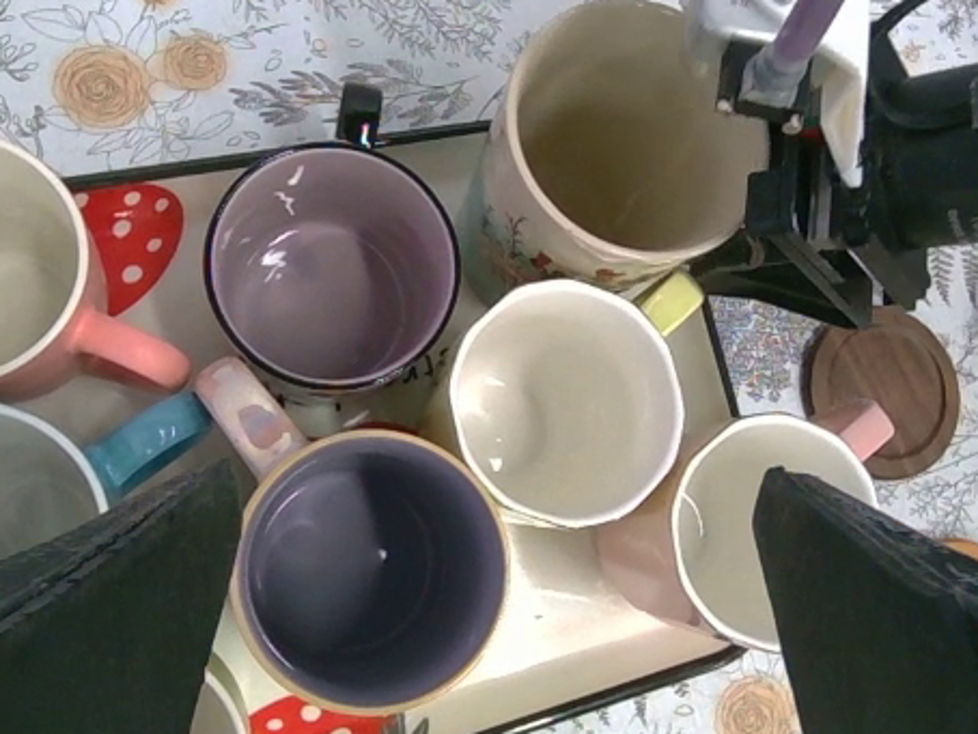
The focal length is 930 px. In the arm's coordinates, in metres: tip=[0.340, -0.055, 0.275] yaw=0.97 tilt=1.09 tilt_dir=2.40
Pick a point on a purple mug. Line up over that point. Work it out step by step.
Purple mug: pixel (369, 565)
Going straight down, the gripper lands at: (372, 531)
Error right in the picture ≈ -0.001 m
Error up in the picture ≈ -0.011 m
Picture right, in the arm's axes = (cos(yaw), sin(yaw)) = (cos(0.97), sin(0.97)) = (0.565, 0.825)
Picture up, in the arm's axes = (-sin(yaw), cos(yaw)) = (-0.825, 0.565)
Move = error right · picture right + error up · picture up = -0.001 · (0.565, 0.825) + (-0.011) · (-0.825, 0.565) = (0.009, -0.007) m
New position = tip + move = (0.340, -0.055) + (0.009, -0.007) = (0.349, -0.062) m
Distance to move = √(0.009² + (-0.007)²) = 0.011 m
Lined up already (within 0.02 m)? 0.011 < 0.02, so yes
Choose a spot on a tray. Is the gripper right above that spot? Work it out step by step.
Tray: pixel (578, 655)
Going straight down, the gripper lands at: (372, 531)
Error right in the picture ≈ 0.102 m
Error up in the picture ≈ -0.050 m
Picture right, in the arm's axes = (cos(yaw), sin(yaw)) = (cos(0.97), sin(0.97)) = (0.565, 0.825)
Picture up, in the arm's axes = (-sin(yaw), cos(yaw)) = (-0.825, 0.565)
Move = error right · picture right + error up · picture up = 0.102 · (0.565, 0.825) + (-0.050) · (-0.825, 0.565) = (0.099, 0.056) m
New position = tip + move = (0.340, -0.055) + (0.099, 0.056) = (0.439, 0.001) m
Distance to move = √(0.099² + 0.056²) = 0.114 m
Lined up (within 0.02 m)? 0.114 ≥ 0.02, so no
